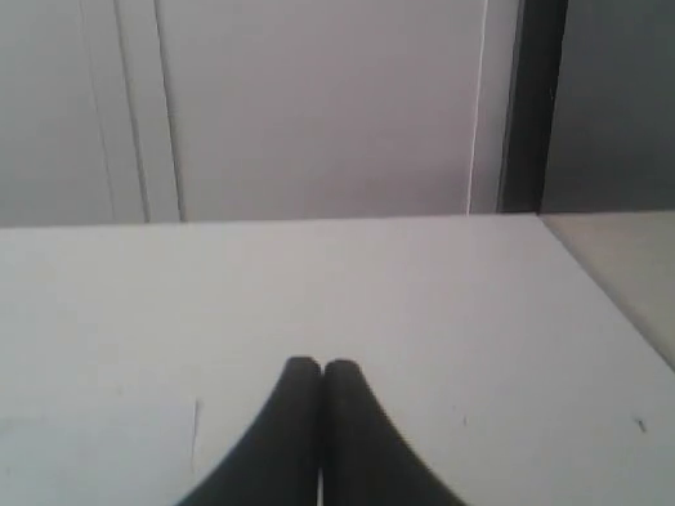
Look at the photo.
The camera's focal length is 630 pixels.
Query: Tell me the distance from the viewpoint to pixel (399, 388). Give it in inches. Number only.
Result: 17.5
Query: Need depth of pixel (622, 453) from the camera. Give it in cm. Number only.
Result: 39.1
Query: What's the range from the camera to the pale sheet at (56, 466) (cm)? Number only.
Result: 38.8
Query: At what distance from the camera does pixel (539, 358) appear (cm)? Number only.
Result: 47.4
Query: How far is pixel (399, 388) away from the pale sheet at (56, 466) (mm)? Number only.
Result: 224
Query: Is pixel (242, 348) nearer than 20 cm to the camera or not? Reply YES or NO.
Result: NO
